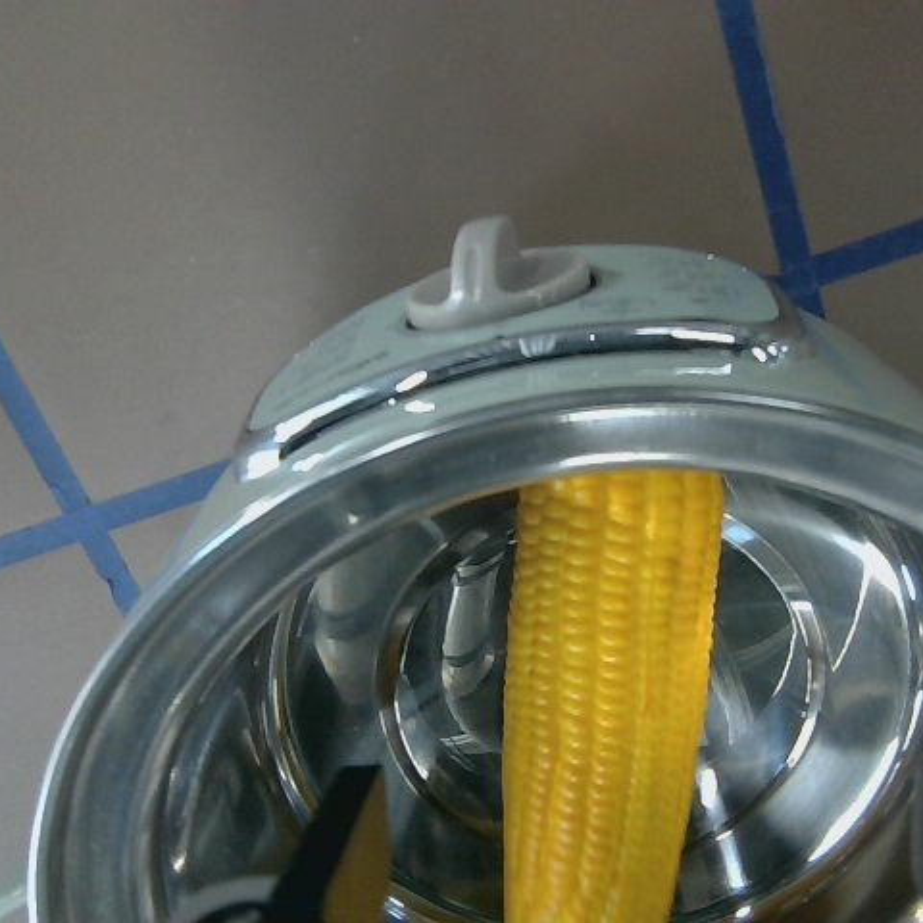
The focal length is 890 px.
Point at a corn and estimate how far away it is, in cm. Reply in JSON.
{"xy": [618, 547], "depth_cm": 19.9}
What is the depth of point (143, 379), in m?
0.27
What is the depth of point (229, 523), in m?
0.15
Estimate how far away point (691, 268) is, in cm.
20.0
